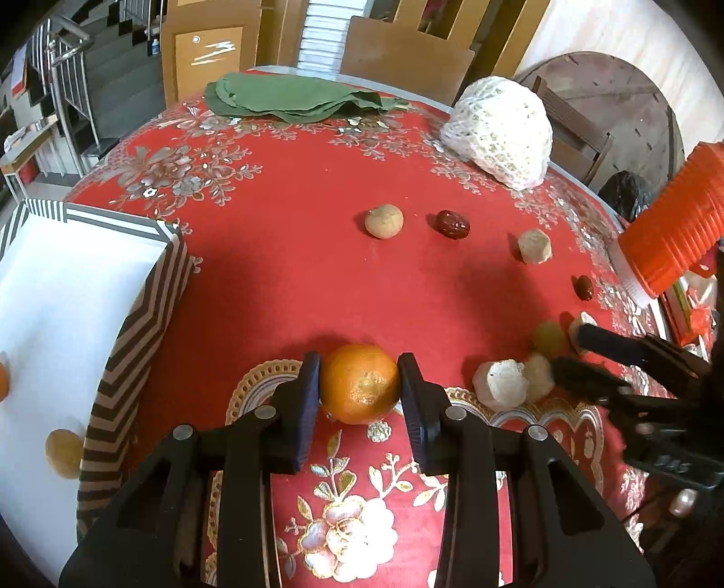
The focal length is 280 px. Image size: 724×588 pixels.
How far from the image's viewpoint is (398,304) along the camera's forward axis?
0.166 m

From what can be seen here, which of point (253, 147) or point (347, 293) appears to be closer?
point (347, 293)

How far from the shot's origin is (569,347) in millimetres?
183

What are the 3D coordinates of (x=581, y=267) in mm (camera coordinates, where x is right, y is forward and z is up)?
(265, 252, 33)

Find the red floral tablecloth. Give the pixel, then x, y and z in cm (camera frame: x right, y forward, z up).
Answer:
[281, 281], at (-4.5, 15.6, 0.8)

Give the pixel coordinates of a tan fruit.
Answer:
(64, 453)

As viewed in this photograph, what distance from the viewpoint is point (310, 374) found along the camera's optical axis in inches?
3.92

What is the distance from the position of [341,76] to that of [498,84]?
305 millimetres

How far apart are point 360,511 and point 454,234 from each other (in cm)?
19.3

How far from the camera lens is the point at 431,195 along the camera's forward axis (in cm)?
23.4

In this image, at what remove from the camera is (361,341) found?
14.9cm

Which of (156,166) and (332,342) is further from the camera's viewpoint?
(156,166)

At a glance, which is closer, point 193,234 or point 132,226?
point 132,226

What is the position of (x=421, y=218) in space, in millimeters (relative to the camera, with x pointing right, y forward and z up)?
(50, 213, 62)

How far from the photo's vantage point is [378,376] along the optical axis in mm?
103

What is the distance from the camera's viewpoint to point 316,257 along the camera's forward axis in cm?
17.0

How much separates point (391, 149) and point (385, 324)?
20.1 cm

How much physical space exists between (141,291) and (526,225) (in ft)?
1.076

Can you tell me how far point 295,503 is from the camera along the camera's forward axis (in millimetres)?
98
